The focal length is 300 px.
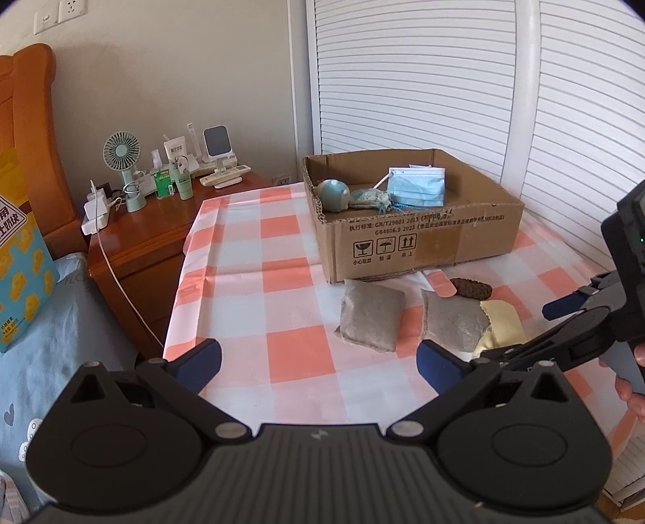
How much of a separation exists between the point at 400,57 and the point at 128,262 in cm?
80.2

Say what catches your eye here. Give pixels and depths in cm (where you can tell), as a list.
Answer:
- small fan (122,161): 60.2 cm
- blue cover (40,343)
- wooden nightstand (145,241): 54.2 cm
- cardboard box (443,241): 31.2 cm

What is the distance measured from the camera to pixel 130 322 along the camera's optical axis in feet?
1.922

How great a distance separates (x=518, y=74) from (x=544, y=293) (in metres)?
0.406

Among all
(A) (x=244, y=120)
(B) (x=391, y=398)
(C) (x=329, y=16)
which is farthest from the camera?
(A) (x=244, y=120)

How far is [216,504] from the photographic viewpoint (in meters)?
0.037

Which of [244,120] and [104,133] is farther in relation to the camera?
[244,120]

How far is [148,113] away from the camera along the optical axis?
2.364 ft

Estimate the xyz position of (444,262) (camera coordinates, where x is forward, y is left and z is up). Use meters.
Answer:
(0.331, -0.145, 0.010)

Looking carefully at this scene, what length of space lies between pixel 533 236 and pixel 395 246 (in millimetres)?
265

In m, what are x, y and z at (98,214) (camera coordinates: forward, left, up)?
(0.589, 0.549, 0.140)

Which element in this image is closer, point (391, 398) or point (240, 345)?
point (391, 398)

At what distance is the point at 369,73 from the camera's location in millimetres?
719

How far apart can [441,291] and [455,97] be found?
52.6 centimetres

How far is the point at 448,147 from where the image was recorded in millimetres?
633

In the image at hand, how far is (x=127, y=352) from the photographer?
22.41 inches

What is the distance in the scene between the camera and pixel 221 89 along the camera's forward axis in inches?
32.16

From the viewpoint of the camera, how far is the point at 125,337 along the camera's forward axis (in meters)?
0.600
